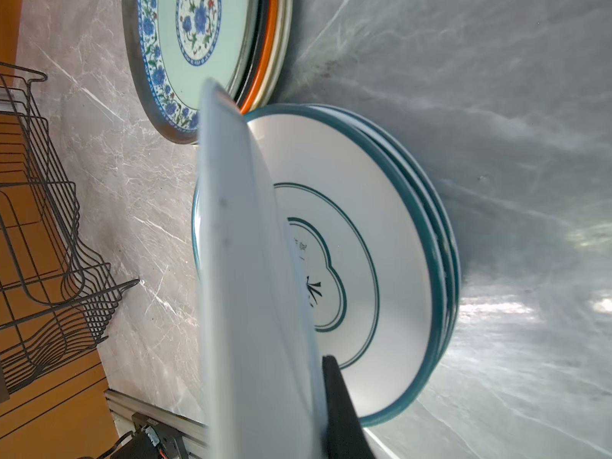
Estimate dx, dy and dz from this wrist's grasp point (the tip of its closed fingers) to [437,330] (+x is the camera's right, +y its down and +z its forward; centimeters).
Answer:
(5.1, -1.1, 0.5)

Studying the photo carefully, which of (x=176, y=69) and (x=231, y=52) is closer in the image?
(x=231, y=52)

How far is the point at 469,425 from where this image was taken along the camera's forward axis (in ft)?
0.476

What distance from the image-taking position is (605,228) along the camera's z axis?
98 millimetres

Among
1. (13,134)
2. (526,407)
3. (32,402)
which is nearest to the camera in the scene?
(526,407)

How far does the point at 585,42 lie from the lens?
0.297ft

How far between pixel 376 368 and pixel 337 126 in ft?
0.363

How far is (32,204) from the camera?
62.0cm

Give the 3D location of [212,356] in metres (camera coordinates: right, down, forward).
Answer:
(-0.022, 0.028, 0.063)

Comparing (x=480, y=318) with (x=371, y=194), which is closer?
(x=371, y=194)

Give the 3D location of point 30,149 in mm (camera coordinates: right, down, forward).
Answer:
(-644, -176, 609)

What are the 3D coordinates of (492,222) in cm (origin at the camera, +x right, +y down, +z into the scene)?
(8.8, -0.3, 11.9)

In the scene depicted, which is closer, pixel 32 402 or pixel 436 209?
pixel 436 209

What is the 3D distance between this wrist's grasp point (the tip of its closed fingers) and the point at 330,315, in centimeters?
5.2

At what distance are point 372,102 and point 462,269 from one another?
96mm

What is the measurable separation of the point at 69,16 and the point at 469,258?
54.1 centimetres

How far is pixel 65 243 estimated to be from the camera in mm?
612

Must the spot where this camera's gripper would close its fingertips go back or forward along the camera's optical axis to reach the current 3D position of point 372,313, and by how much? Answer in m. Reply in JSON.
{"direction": "forward", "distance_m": 0.030}

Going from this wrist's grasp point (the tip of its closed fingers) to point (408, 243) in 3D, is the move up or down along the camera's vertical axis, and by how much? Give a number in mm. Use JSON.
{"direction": "up", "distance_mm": 43}

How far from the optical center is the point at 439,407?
0.503 ft

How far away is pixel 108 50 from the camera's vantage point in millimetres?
303

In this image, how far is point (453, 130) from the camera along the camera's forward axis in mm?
120

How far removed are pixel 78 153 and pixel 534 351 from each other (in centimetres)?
60.5

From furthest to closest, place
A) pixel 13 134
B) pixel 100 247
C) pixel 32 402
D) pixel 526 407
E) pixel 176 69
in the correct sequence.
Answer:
pixel 13 134 → pixel 32 402 → pixel 100 247 → pixel 176 69 → pixel 526 407

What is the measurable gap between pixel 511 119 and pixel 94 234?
0.591 metres

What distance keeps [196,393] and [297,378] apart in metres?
0.352

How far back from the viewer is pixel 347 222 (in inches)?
4.91
